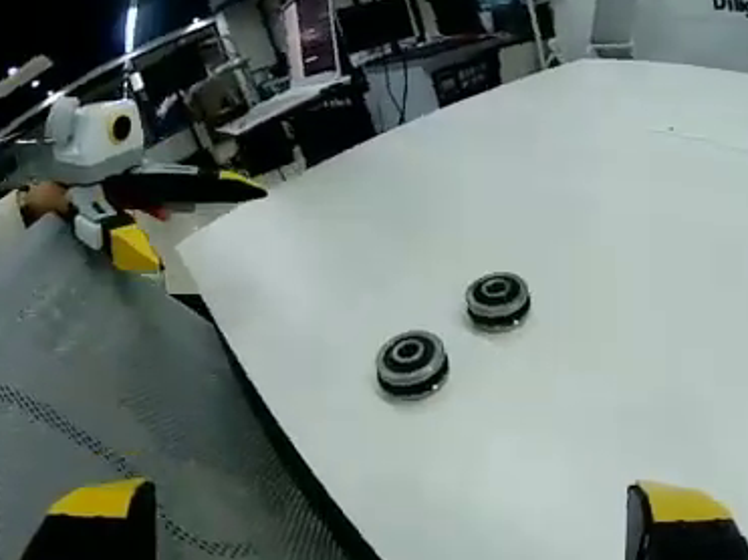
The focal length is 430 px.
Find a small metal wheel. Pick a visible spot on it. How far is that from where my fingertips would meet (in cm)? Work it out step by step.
Where the fingertips would meet: at (388, 486), depth ≈ 12.5 cm
Small metal wheel: at (410, 359), depth ≈ 25.5 cm
Forward = object depth − fingertip depth = 25.5 − 12.5 = 13.0 cm
Right of the fingertips ≈ 1.7 cm
Down from the fingertips ≈ -2.0 cm
Distance = √(forward² + right² + down²) = √(13.0² + 1.7² + (-2.0)²) = 13.3 cm
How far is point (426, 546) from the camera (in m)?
0.171
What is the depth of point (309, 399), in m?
0.284
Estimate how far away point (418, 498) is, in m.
0.195
